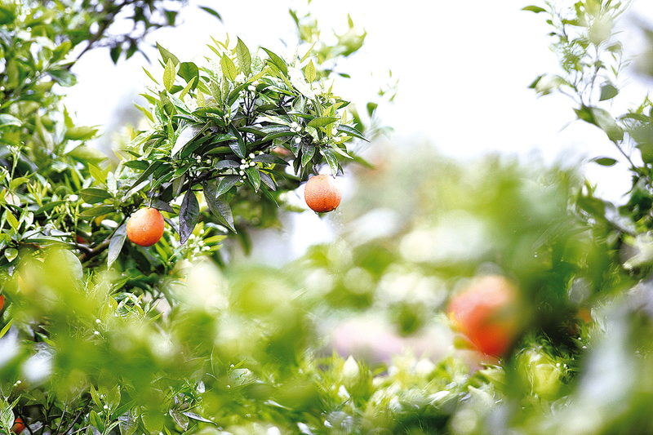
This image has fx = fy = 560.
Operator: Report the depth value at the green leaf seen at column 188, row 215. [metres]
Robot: 1.103 meters
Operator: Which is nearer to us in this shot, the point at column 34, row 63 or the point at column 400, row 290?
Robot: The point at column 400, row 290
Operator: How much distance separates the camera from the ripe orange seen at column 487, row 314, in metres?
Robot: 0.489 meters
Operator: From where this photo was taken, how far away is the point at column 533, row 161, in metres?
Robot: 0.451 meters
